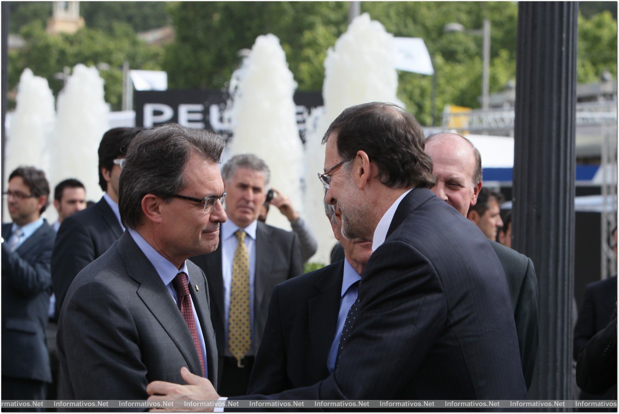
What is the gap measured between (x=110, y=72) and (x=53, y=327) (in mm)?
50068

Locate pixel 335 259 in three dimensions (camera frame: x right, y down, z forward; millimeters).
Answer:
(126, 255, 3568)

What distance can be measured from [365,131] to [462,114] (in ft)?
49.8

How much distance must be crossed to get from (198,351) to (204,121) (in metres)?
13.0

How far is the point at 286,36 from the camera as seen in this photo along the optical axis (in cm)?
4044

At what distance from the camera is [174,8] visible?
43906 millimetres

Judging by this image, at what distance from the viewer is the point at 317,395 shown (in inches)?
83.6

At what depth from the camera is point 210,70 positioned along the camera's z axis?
42.2m

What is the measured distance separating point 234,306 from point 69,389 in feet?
7.91

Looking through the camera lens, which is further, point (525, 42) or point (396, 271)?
point (525, 42)

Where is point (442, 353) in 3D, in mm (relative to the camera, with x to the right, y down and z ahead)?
(372, 408, 2045)

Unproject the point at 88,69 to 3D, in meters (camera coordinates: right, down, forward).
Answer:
(-7.78, -4.83, 25.86)

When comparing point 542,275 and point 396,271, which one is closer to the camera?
point 396,271

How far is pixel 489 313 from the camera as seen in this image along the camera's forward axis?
209 cm

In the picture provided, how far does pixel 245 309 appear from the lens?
4812 mm

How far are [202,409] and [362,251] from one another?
3.01ft

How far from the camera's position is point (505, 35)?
47719 millimetres

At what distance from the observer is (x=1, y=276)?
16.5 feet

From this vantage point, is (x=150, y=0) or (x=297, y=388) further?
(x=150, y=0)

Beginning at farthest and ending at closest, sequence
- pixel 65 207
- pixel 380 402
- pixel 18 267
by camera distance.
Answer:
pixel 65 207 > pixel 18 267 > pixel 380 402

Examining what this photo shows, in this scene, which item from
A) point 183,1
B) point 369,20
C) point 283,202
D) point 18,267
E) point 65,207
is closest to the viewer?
point 18,267

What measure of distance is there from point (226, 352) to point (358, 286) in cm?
206

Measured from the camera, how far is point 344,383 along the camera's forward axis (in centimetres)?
207
